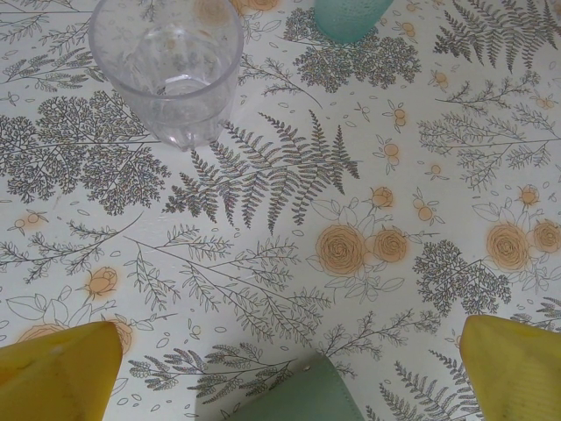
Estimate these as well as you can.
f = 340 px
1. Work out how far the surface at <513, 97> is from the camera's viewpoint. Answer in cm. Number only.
32.7
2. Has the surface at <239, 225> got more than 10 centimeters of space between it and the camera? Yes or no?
yes
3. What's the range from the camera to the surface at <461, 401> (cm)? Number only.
25.2
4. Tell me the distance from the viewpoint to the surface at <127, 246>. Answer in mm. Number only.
245
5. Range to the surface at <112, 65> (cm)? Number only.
20.0
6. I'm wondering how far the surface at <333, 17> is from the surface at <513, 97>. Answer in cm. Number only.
19.3
